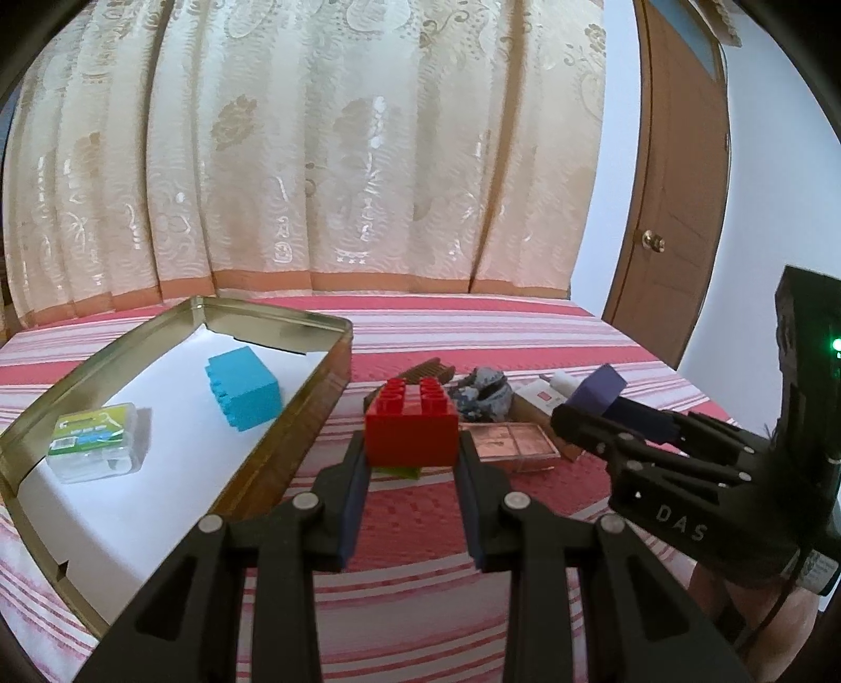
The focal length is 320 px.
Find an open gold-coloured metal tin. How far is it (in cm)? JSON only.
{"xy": [321, 389], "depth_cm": 21.5}
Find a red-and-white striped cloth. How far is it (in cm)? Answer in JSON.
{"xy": [421, 604], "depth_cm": 12.5}
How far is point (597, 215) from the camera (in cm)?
63.1
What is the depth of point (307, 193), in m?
0.394
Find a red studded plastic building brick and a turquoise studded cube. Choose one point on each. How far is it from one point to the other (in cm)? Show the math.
Red studded plastic building brick: at (411, 430), depth ~ 10.4 cm
Turquoise studded cube: at (243, 387), depth ~ 20.0 cm
Difference across the image ~ 11.6 cm
Depth difference = 20.0 - 10.4 = 9.6 cm
Total distance = sqrt(difference across the image**2 + depth difference**2) = sqrt(11.6**2 + 9.6**2) = 15.1 cm
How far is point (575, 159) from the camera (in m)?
0.448
